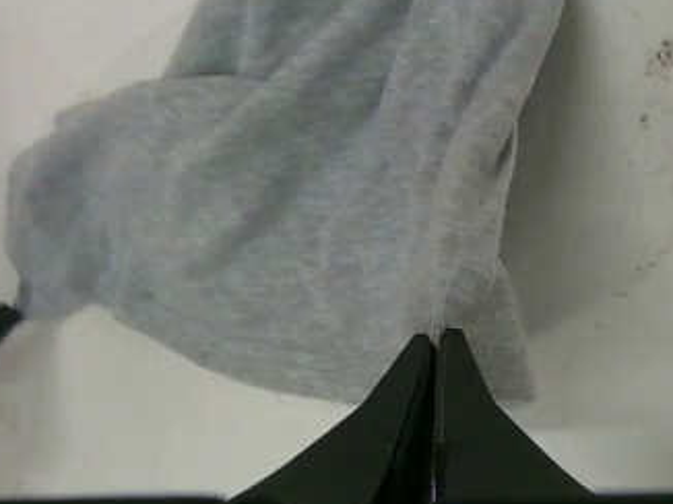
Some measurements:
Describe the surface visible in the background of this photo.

It is a pale, off-white surface with a few dark smudges on the right side.

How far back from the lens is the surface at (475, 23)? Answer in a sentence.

From the viewpoint of this photo, the surface at (475, 23) is 22.3cm away.

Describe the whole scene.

A crumpled piece of grey fabric hangs or lies in folds against a pale, slightly marked surface. Two dark, pointed gripper fingers come up from the bottom and meet at the fabric's lower edge. Another small dark object touches the fabric at the far left.

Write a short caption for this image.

Dark gripper fingers at the edge of grey fabric

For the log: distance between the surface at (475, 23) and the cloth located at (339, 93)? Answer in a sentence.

The surface at (475, 23) and the cloth located at (339, 93) are 6.8cm apart.

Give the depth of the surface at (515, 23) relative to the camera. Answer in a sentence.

In this image, the depth of the surface at (515, 23) is roughly 22.0cm.

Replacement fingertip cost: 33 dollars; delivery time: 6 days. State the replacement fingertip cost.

The replacement fingertip cost is 33 dollars.

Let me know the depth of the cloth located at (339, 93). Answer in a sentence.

As far as I can tell, the cloth located at (339, 93) is 27.8cm from the camera.

